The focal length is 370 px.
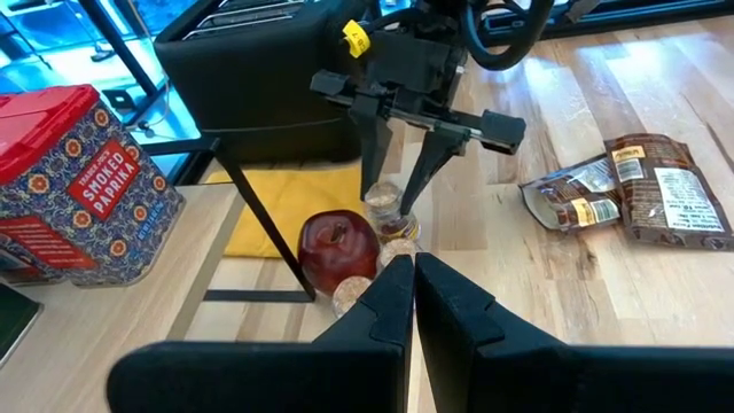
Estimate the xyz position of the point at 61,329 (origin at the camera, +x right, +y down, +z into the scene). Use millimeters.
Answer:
(-154, 60, 183)

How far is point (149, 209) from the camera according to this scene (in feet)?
0.67

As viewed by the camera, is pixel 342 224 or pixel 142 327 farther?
pixel 342 224

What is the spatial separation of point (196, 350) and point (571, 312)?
0.31m

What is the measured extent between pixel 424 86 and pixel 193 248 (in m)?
0.20

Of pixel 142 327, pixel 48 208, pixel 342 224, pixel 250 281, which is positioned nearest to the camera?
pixel 48 208

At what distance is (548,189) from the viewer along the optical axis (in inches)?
13.41

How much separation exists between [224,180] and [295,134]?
10.7 cm

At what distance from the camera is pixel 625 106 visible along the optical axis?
1.411 feet

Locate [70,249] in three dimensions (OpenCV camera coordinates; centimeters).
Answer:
(-13.9, 1.8, 17.0)

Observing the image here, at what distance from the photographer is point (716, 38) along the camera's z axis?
0.48 meters

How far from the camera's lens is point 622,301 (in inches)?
11.07

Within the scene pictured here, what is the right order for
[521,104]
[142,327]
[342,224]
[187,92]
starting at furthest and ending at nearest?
[521,104] → [187,92] → [342,224] → [142,327]

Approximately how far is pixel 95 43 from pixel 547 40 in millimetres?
4059

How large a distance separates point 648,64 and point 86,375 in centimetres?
63.5

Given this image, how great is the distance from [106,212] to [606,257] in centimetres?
35.2

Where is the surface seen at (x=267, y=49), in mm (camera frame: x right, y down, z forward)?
(-104, -162, 373)

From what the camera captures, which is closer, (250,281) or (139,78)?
(250,281)

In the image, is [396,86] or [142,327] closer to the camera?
[142,327]

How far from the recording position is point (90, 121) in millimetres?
171

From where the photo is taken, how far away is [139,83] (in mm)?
2702

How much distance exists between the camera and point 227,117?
441 millimetres

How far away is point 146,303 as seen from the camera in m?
0.18
